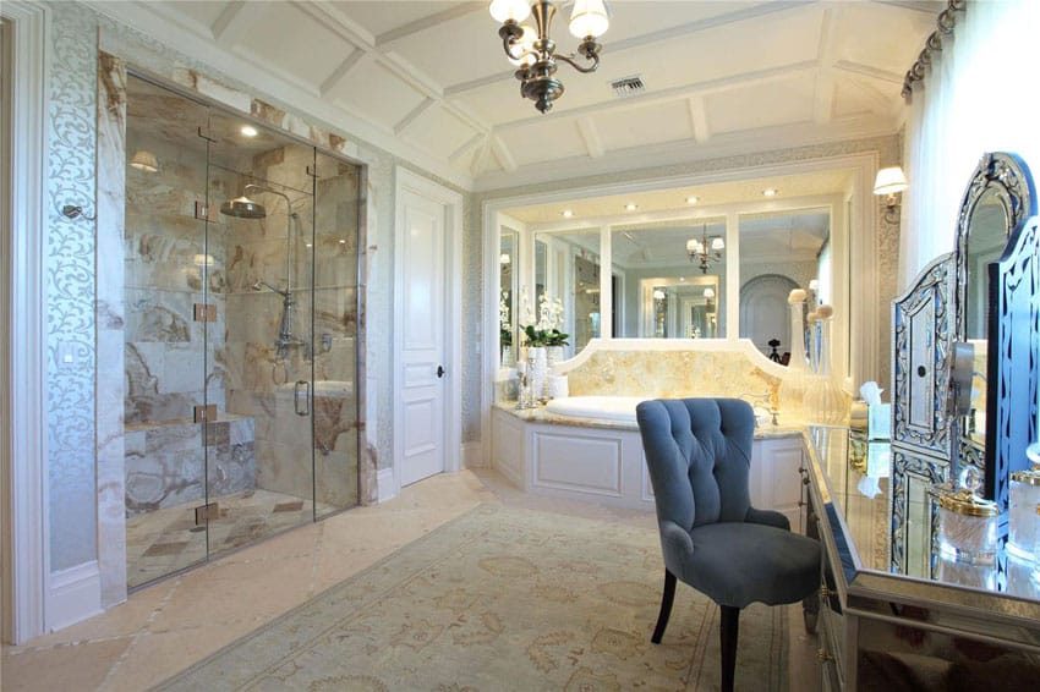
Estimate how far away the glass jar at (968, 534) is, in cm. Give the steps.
Opposite edges: (968, 490), (964, 585)
Actual size ~ 17.5 cm
Size in the image = sqrt((968 - 964)**2 + (585 - 490)**2) = 95 px
Focal length ~ 530 px
Distance = focal length * actual size / size in the image = 530 * 17.5 / 95 = 97.6 cm
